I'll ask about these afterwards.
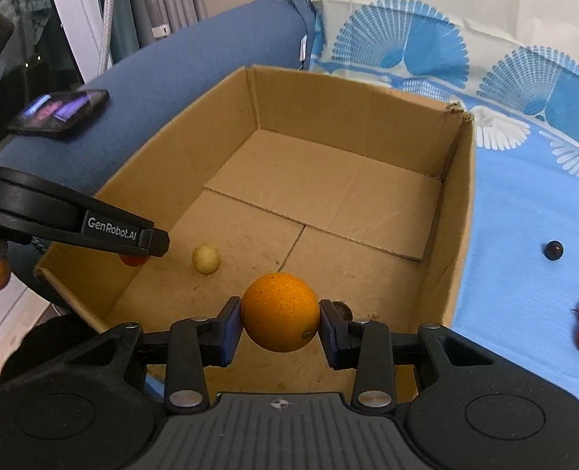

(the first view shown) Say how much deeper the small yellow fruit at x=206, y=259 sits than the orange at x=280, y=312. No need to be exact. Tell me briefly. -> Approximately 7 in.
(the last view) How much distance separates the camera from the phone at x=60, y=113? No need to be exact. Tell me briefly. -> Roughly 10 in from the viewpoint.
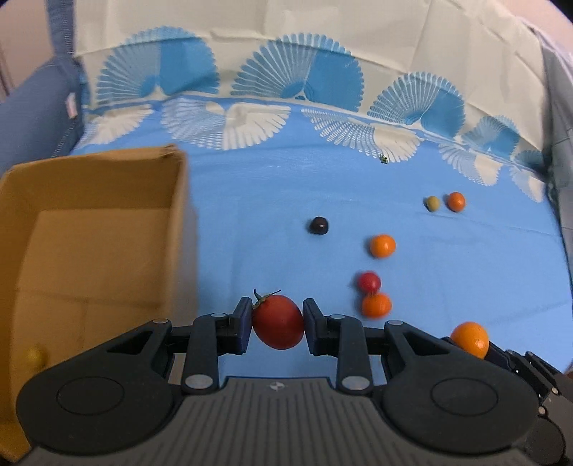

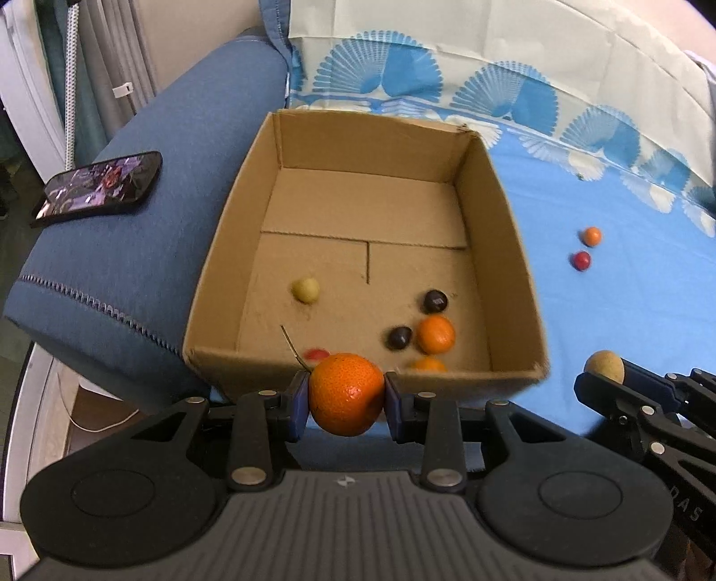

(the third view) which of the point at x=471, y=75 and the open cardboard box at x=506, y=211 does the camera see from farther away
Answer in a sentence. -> It's the point at x=471, y=75.
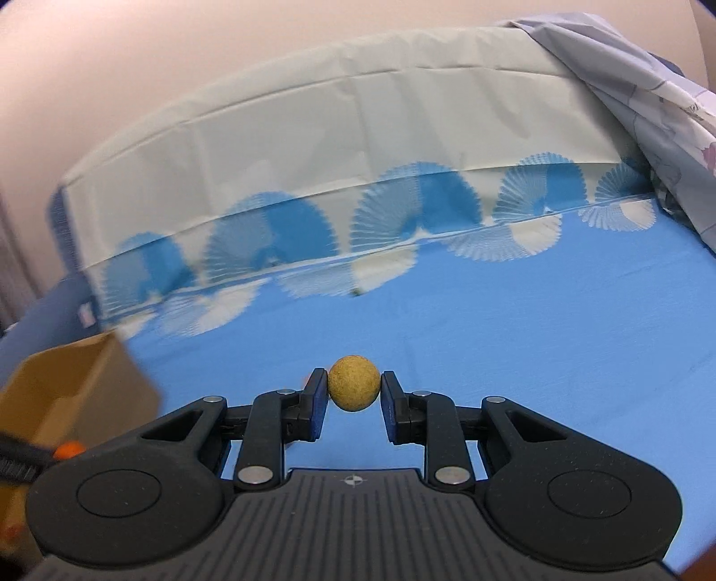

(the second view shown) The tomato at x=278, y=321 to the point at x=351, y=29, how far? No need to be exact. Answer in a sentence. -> It's about 21 in.
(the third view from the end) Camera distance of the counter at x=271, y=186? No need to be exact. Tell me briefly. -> Approximately 16 in.
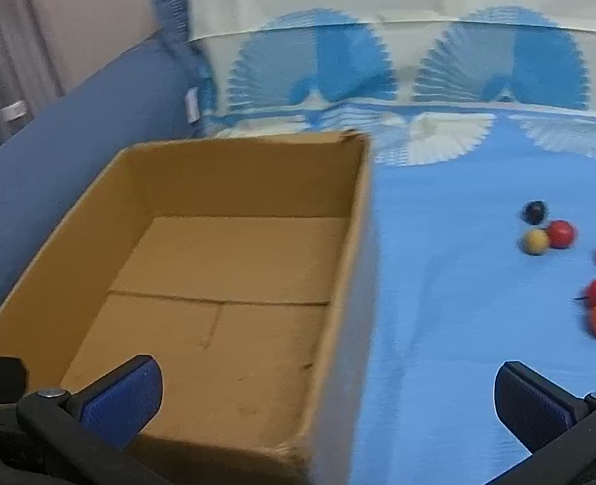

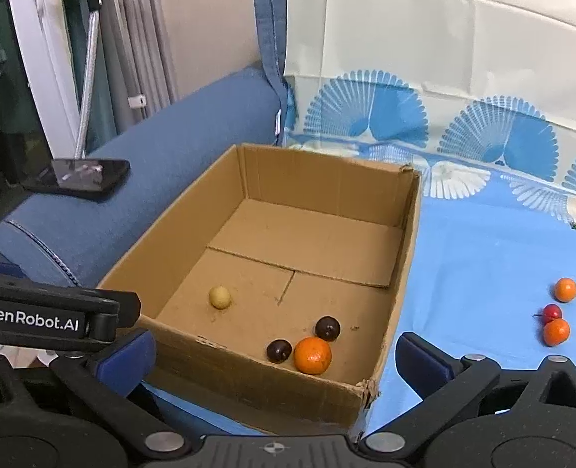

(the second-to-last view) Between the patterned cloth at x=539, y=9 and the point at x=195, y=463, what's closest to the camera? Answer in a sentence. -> The point at x=195, y=463 is closer.
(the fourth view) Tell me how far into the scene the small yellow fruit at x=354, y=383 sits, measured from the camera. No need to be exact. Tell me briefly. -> Around 5 in.
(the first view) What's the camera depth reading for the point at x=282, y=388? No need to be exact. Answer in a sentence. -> The camera is 9 in from the point at x=282, y=388.
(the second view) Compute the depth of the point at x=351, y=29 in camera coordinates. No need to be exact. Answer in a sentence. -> The depth is 15 in.
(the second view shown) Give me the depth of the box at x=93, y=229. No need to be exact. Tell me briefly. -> 12 in from the camera.
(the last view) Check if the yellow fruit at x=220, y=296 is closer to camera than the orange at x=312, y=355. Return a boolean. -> false
